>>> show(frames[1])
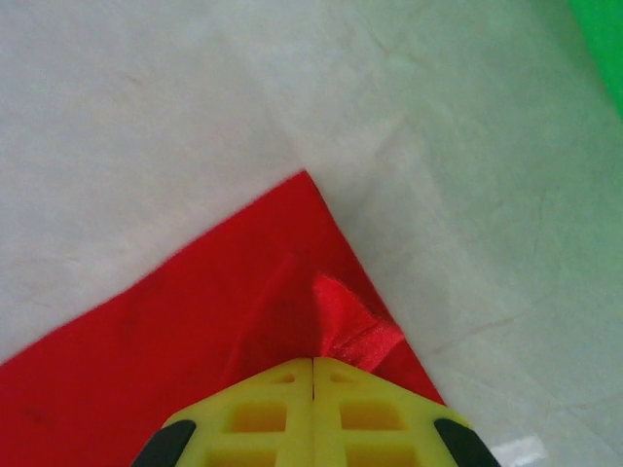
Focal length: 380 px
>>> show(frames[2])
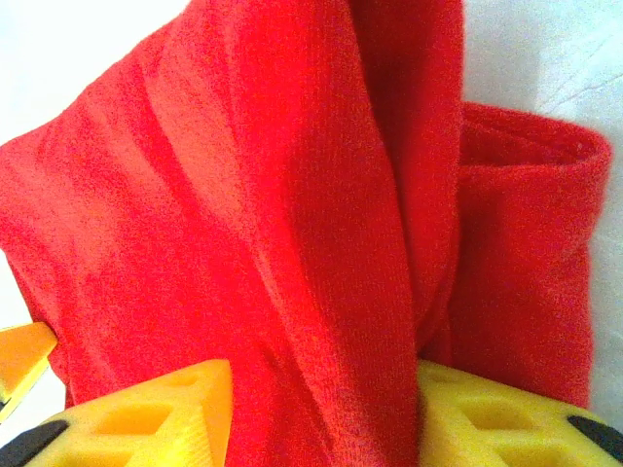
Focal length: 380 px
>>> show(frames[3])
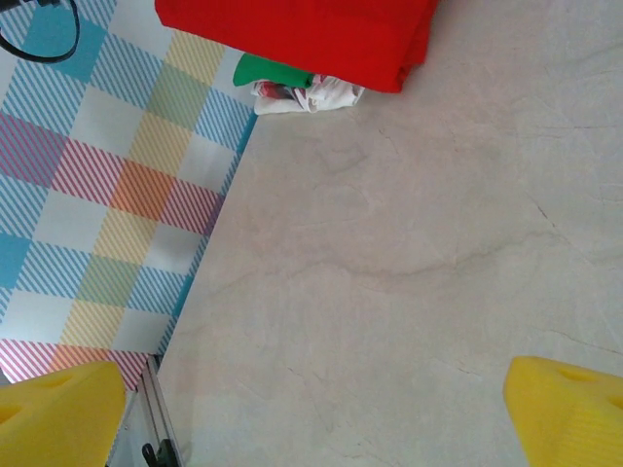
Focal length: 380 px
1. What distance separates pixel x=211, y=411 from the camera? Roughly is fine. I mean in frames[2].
approximately 75 mm
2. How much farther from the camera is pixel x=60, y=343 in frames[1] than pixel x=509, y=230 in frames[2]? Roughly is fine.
68 mm
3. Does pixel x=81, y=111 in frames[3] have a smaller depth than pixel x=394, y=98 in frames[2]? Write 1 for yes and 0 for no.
0
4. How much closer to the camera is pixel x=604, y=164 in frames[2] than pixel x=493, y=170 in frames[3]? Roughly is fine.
212 mm
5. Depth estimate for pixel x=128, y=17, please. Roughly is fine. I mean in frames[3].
approximately 591 mm
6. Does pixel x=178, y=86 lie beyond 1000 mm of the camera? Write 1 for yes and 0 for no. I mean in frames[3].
0
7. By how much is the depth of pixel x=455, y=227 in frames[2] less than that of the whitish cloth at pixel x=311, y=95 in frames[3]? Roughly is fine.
374 mm
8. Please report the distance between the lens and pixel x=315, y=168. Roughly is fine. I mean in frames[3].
approximately 468 mm
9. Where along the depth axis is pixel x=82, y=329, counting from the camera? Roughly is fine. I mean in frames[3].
approximately 679 mm
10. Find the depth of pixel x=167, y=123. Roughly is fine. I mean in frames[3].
approximately 660 mm
